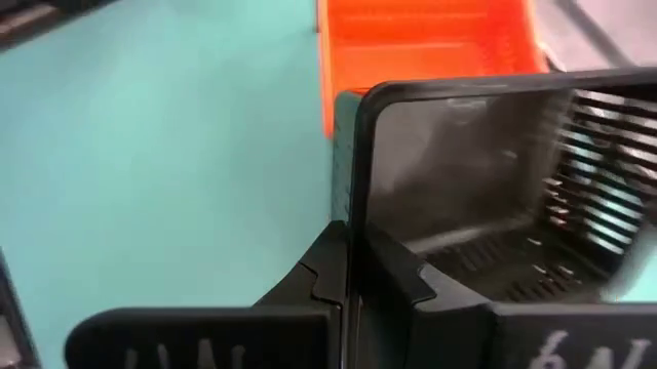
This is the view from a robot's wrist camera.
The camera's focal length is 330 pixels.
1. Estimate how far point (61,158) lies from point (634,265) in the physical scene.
0.566 m
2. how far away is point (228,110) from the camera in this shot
0.449 m
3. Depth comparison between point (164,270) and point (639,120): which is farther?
point (164,270)
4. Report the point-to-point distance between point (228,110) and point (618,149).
0.406 m
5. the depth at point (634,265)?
0.158 m
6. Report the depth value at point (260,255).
0.406 m
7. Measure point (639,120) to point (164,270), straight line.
0.442 m
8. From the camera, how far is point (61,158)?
0.427 m
